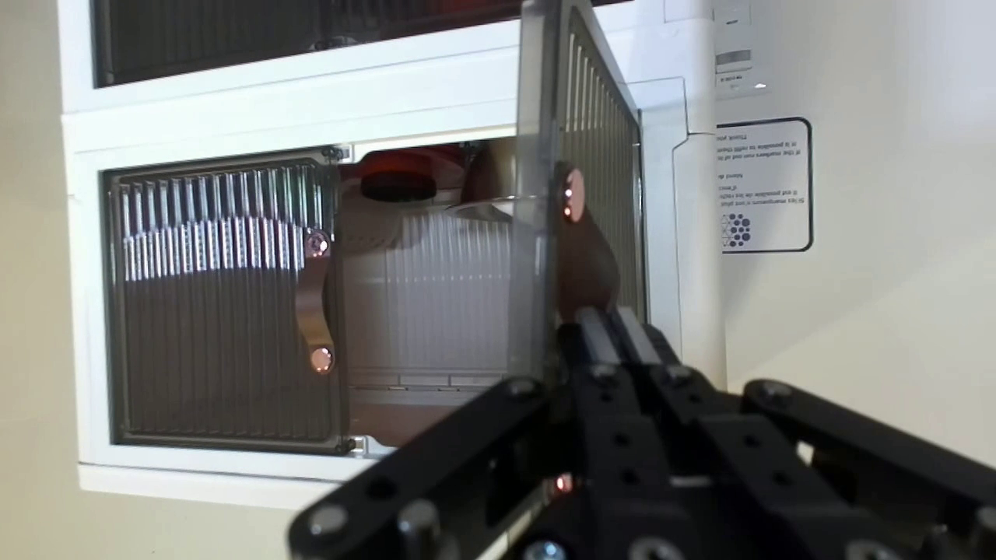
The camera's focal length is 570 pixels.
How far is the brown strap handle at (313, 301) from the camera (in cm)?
37.3
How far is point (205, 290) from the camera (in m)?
0.416
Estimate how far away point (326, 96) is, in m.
0.355
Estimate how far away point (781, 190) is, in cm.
47.2
